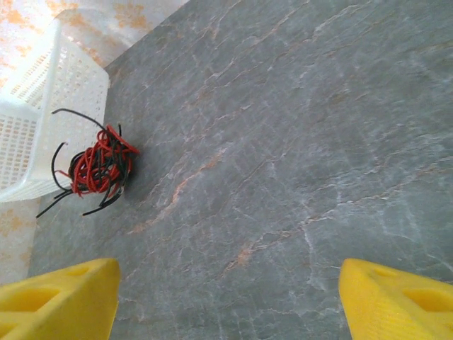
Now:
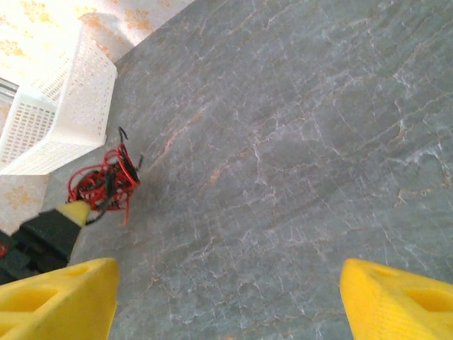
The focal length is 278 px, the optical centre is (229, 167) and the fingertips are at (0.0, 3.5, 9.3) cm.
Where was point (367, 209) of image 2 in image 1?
out of view
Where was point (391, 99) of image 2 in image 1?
out of view
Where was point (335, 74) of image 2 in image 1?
[440, 131]
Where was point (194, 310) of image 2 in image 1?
out of view
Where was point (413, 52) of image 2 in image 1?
out of view
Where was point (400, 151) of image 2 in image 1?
out of view
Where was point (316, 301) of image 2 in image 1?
out of view
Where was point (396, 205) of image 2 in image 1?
out of view
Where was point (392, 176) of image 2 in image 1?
out of view
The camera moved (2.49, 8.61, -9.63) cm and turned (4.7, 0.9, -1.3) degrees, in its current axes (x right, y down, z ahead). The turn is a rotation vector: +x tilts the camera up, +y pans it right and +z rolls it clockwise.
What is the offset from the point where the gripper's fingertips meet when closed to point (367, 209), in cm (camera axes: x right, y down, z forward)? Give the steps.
Same point in image 1: out of view, so can't triangulate
Depth ≈ 21.7 cm
Right of the camera = (x − centre x) × depth ÷ focal length = (367 − 229) × 21.7 ÷ 278 = 10.8 cm
Down from the camera = (y − centre y) × depth ÷ focal length = (209 − 167) × 21.7 ÷ 278 = 3.3 cm
Offset = (right, down, depth) − fingertips = (10.8, 3.3, 21.7) − (0.0, 3.5, 9.3) = (10.8, -0.2, 12.4) cm
Would the fingertips close on that exact spot? no
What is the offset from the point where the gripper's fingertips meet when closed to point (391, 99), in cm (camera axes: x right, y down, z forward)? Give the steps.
Same point in image 1: out of view, so can't triangulate
Depth ≈ 22.9 cm
Right of the camera ≈ 13.6 cm
Down from the camera ≈ -5.7 cm
Offset = (right, down, depth) − fingertips = (13.6, -5.7, 22.9) − (0.0, 3.5, 9.3) = (13.6, -9.2, 13.6) cm
Would the fingertips close on that exact spot? no
